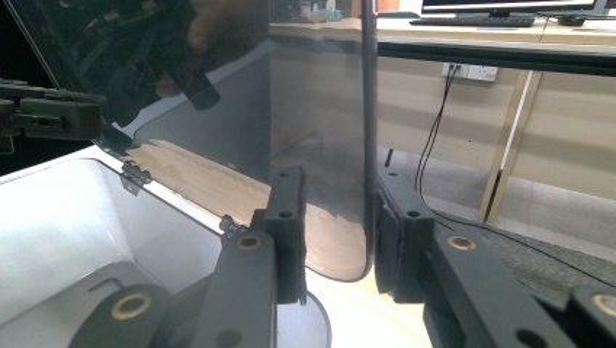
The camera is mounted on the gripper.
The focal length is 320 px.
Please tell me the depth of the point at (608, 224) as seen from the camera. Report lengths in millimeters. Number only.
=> 1269
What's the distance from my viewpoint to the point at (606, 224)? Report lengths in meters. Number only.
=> 1.269
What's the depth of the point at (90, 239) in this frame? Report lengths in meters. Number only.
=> 0.248
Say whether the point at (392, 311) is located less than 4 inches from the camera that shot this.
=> no
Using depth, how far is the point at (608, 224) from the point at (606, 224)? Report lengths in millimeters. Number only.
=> 5
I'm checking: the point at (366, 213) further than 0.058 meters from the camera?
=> yes
